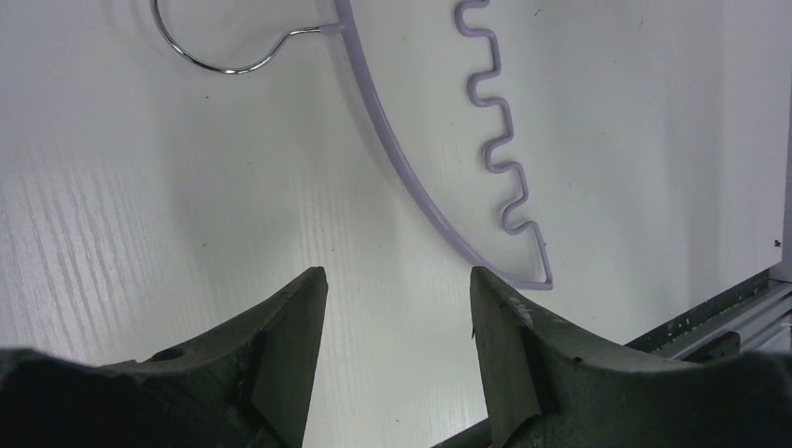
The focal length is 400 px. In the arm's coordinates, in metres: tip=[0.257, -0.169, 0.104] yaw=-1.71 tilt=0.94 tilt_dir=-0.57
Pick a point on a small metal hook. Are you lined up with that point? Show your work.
Small metal hook: pixel (306, 30)
Going straight down, the gripper lands at: (316, 250)
Offset right in the image ~ -0.005 m
Offset up in the image ~ 0.121 m
Image right, in the arm's axes = (cos(yaw), sin(yaw)) = (cos(-1.71), sin(-1.71)) = (-0.139, -0.990)
Image up, in the arm's axes = (-sin(yaw), cos(yaw)) = (0.990, -0.139)
Move = offset right * image right + offset up * image up = -0.005 * (-0.139, -0.990) + 0.121 * (0.990, -0.139) = (0.120, -0.012) m
New position = tip + move = (0.257, -0.169) + (0.120, -0.012) = (0.377, -0.181) m
Length of the move = sqrt(0.120**2 + (-0.012)**2) = 0.121 m
Lined up (within 0.02 m)? 0.121 >= 0.02, so no
